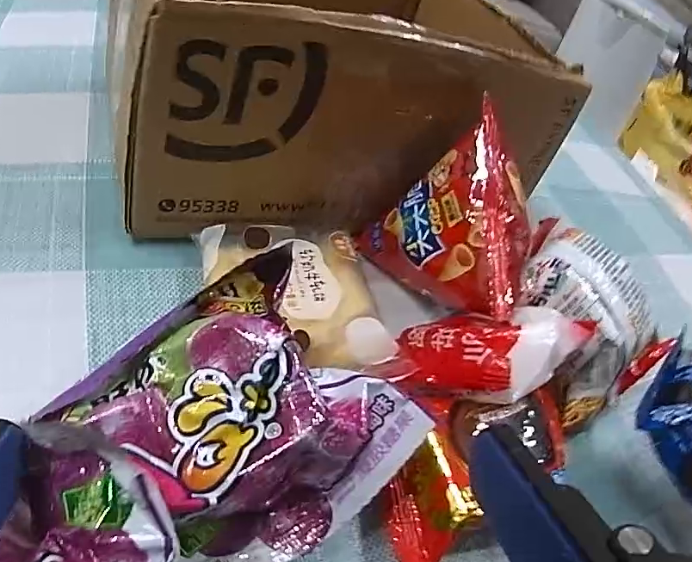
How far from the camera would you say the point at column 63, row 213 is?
Roughly 20.7 cm.
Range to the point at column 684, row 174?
I'd say 76.0 cm.
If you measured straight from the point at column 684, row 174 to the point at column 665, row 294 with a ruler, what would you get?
Somewhere around 59.1 cm.
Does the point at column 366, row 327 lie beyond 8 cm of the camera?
yep
